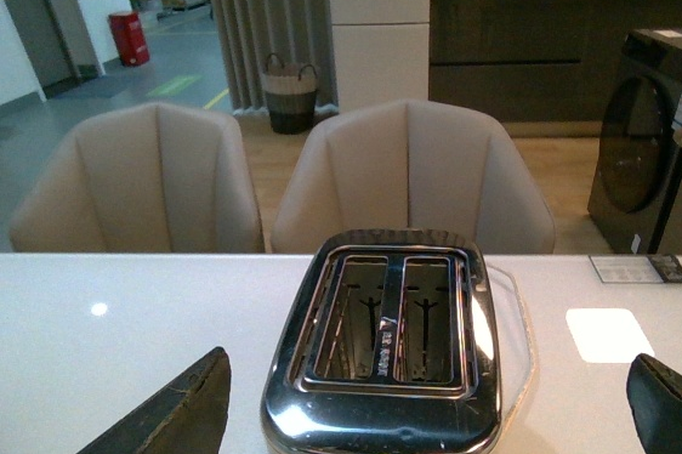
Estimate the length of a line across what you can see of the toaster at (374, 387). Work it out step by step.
Real size ≈ 15.0 cm
Edge pixels: (265, 387), (500, 387)
Apparent size = 500 − 265 = 235 px
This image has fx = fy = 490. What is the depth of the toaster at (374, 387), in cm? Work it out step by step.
Depth = focal length × real size / apparent size = 490 × 15.0 / 235 = 31.3 cm
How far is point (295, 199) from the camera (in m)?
0.844
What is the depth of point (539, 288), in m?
0.706
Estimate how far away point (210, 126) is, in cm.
92.3
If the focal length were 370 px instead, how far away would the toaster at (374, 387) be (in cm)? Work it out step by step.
Depth = focal length × real size / apparent size = 370 × 15.0 / 235 = 23.6 cm
